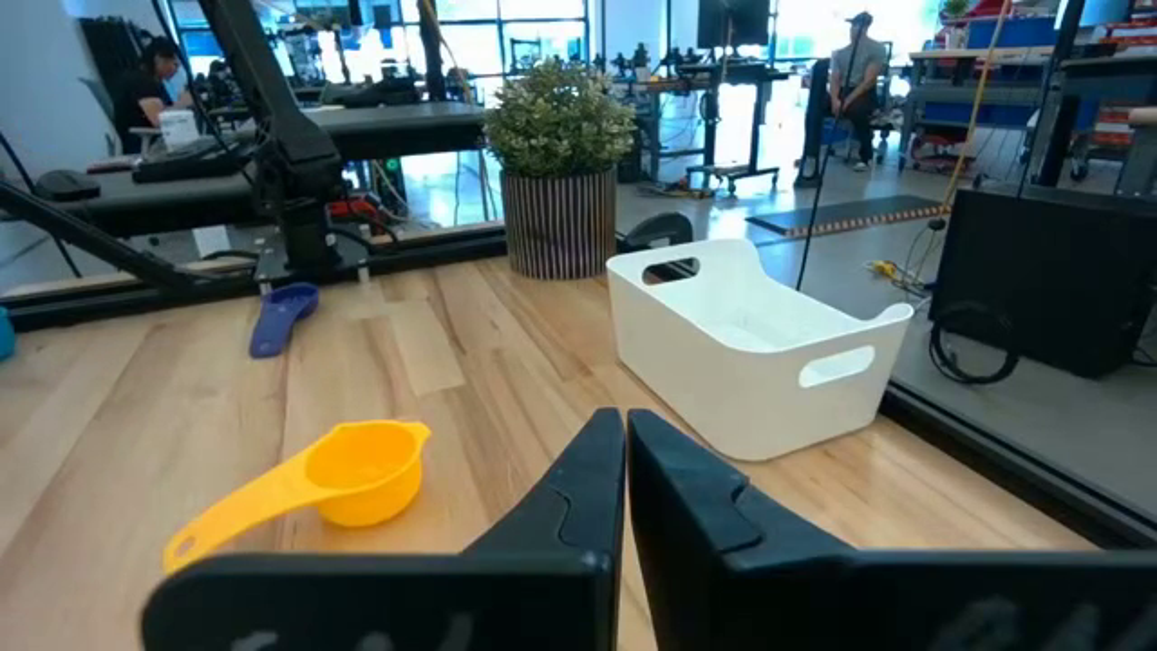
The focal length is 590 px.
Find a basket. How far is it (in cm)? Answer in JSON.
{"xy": [761, 362], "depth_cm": 33.7}
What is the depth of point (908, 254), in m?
3.272
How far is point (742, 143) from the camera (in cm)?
497.9
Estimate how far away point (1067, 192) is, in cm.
206.5
